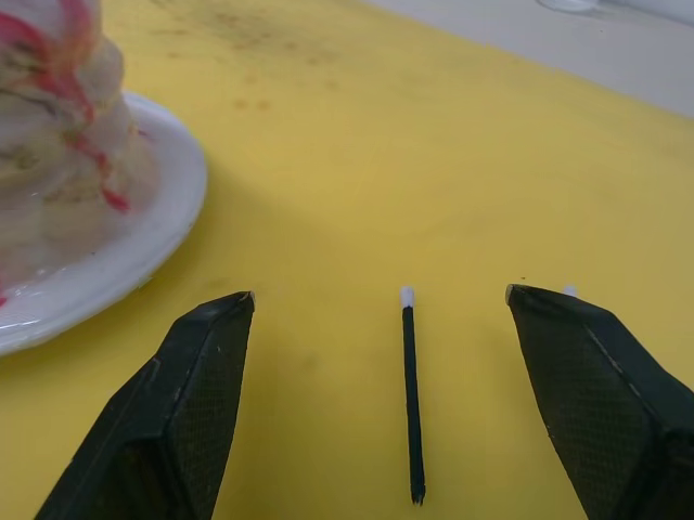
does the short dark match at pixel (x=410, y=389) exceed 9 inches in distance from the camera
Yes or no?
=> no
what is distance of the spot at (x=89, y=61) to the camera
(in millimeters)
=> About 97 millimeters from the camera.
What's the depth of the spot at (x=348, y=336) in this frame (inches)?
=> The camera is 4.7 inches from the spot at (x=348, y=336).
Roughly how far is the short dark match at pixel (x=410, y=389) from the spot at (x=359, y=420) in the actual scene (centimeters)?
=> Around 1.7 centimeters.
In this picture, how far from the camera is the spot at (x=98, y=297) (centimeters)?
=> The depth is 11.0 centimeters.
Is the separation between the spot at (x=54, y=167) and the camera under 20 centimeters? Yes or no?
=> yes
